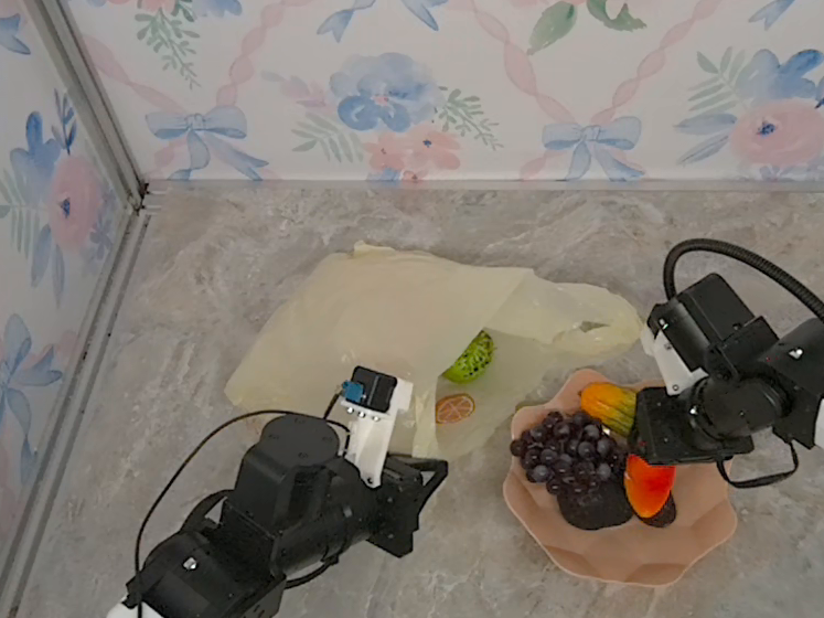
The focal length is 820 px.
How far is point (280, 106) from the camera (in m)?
1.170
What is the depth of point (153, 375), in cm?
103.4
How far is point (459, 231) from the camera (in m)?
1.198
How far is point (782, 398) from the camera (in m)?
0.576
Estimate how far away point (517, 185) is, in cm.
128.0
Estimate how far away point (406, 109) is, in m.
1.185
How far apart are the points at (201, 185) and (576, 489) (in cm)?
75.4
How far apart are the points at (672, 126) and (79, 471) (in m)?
0.906
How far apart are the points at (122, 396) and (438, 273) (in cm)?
43.5
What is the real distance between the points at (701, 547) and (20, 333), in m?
0.821
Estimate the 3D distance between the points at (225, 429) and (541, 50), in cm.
68.9
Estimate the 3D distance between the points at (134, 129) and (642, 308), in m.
0.771
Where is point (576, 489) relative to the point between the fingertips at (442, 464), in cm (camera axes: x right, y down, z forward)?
13.6, 4.9, 9.8
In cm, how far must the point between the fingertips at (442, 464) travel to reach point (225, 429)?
21.3
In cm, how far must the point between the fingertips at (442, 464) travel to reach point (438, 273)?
22.7
